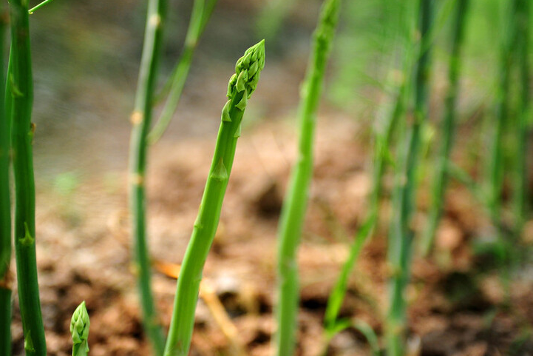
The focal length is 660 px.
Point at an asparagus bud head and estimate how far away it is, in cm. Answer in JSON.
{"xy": [244, 79], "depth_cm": 29.3}
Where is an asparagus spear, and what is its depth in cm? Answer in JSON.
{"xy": [191, 286], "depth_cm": 31.7}
